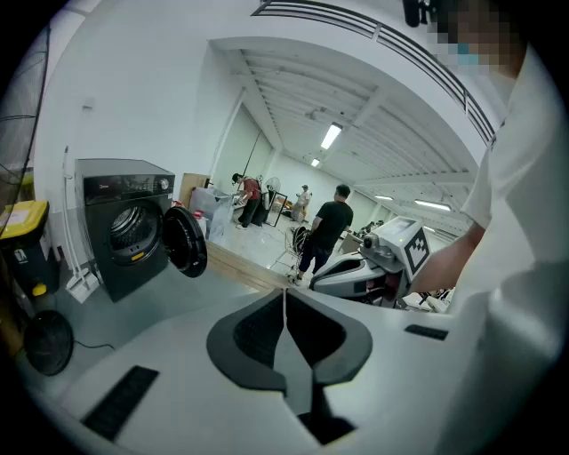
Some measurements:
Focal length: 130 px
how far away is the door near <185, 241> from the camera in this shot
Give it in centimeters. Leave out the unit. 68.4
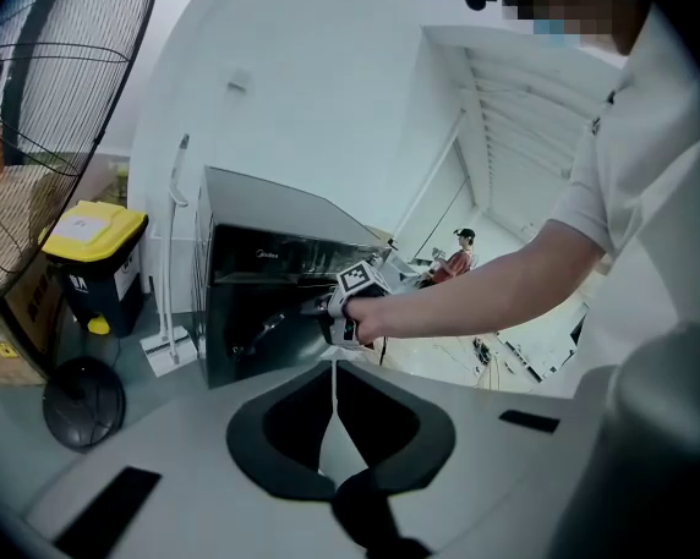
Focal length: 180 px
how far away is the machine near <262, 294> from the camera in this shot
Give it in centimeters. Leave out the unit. 39.9
